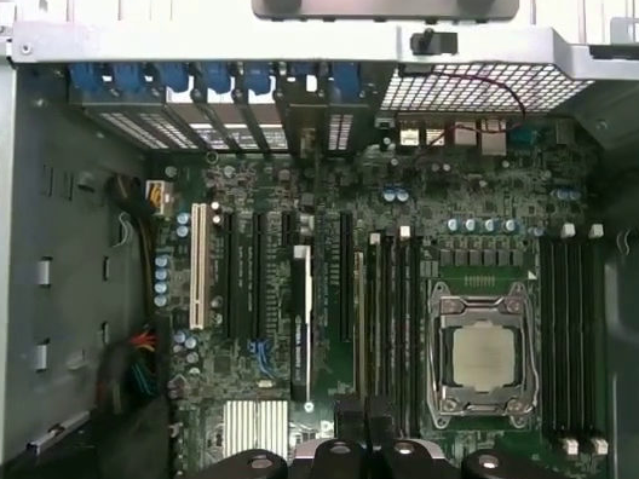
Find the distance between point (366, 356) and the camera. Measure in centimeters.
Answer: Around 33.8 cm.
which of point (352, 161) and point (372, 63) does the camera see from farther away
Answer: Point (352, 161).
camera to point (298, 18) distance pls
Measure in centimeters.
Answer: Around 37.0 cm.
Estimate depth: point (415, 132). Measure in centimeters.
Answer: Around 33.0 cm.
Can you tell how far point (327, 221) is from the camera in centimeters?
Answer: Around 34.3 cm.
I want to know how far point (69, 394) is from the camera. Measure in centimeters.
Answer: Around 24.5 cm.
Between point (327, 221) and point (69, 394), what's the distance in centimeters?
Answer: Around 18.8 cm.
how far is point (372, 63) from point (352, 161) in real life
Measure in centimeters.
Answer: Around 15.0 cm.
